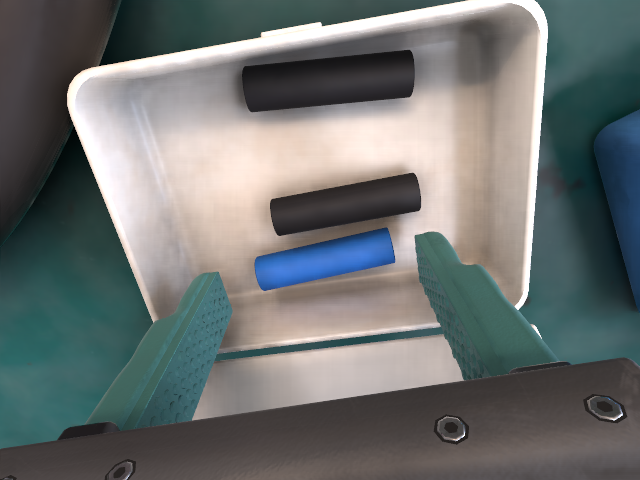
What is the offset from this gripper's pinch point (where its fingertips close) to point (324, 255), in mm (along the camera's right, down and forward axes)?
(2, -7, 11)

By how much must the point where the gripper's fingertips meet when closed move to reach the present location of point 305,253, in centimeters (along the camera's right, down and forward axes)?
(-0.6, -0.8, 1.3)

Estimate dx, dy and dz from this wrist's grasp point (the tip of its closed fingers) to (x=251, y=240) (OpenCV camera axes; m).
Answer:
(-0.031, -0.014, 0.024)

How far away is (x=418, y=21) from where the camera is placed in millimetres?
108

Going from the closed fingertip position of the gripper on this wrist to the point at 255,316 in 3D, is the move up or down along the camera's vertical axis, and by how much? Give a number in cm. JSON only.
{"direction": "down", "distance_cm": 2.1}

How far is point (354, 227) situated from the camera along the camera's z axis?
0.568 ft

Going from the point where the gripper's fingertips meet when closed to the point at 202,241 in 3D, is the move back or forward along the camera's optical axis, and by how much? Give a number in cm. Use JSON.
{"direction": "forward", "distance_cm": 2.4}

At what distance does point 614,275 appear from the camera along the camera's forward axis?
185 millimetres

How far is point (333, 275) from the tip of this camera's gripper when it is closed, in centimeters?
1.6

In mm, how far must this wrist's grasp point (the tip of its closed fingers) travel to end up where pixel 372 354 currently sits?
36

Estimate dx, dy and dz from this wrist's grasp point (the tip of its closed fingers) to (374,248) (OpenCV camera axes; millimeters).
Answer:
(23, -10, 8)

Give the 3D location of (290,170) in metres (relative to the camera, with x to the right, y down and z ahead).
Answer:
(-0.013, -0.030, 0.163)

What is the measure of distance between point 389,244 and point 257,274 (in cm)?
5.8

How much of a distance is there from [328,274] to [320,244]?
1.3cm

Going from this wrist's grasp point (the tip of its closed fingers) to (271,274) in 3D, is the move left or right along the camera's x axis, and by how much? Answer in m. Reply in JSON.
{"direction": "left", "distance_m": 0.021}

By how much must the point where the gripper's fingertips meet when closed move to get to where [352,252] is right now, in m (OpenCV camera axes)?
(0.014, -0.009, 0.009)

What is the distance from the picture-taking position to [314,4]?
0.461 ft

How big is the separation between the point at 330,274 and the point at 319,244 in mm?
14

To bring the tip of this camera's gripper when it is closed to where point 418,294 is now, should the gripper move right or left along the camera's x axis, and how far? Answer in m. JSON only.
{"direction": "right", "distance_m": 0.044}

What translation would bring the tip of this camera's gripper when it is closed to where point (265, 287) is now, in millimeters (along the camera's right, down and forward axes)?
(-24, 7, 16)
